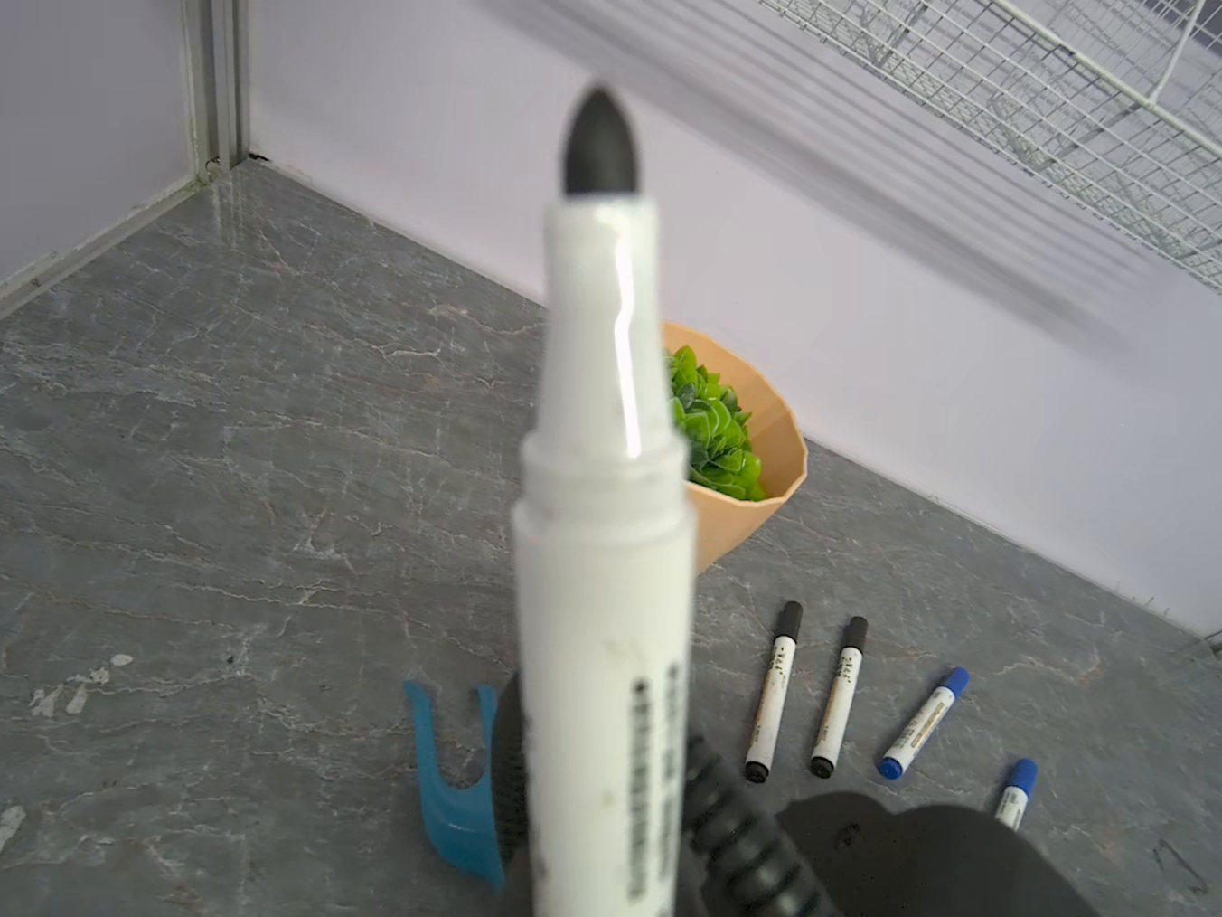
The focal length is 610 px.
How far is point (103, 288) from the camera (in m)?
0.385
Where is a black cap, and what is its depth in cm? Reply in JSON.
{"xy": [598, 145], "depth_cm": 5.0}
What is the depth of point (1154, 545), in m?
0.663
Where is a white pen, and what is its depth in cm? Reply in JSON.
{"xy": [598, 868], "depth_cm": 5.9}
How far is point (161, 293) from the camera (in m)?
0.400
